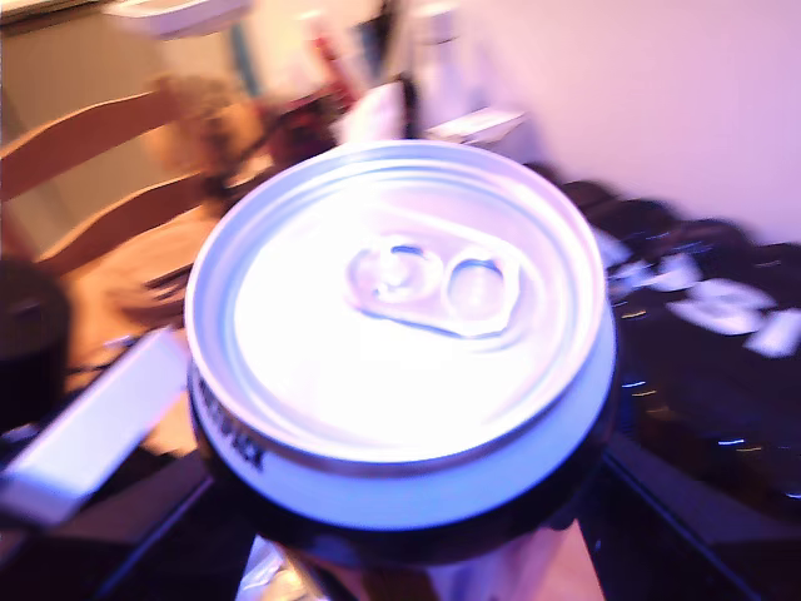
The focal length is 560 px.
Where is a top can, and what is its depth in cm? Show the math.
Position in the image: (396, 301)
Edge pixels: (187, 302), (603, 302)
Size in the image = 603 − 187 = 416 px
Real size ≈ 5.9 cm
Distance from the camera = focal length × real size ÷ size in the image = 560 × 5.9 ÷ 416 = 7.9 cm
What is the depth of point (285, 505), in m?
0.073
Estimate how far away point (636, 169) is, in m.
0.595
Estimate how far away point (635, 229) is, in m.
0.529
